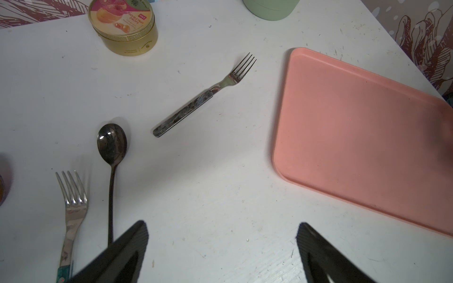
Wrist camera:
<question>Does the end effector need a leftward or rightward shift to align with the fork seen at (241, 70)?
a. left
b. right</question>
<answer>b</answer>
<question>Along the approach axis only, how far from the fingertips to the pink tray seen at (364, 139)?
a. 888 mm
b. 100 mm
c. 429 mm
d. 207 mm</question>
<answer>d</answer>
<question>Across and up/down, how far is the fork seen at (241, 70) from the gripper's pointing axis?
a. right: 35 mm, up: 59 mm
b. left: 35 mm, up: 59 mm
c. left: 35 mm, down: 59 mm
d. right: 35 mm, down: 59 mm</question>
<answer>a</answer>
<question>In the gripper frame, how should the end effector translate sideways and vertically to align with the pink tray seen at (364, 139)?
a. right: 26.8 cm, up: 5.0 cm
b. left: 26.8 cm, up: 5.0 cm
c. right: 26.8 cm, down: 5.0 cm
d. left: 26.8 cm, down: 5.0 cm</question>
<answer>c</answer>
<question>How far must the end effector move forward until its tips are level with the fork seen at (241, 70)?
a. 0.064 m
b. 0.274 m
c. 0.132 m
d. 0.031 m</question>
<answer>b</answer>
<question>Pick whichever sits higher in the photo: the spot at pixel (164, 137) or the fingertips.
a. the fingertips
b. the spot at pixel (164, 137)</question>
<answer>b</answer>
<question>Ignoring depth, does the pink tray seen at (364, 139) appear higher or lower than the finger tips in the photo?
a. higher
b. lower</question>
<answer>a</answer>
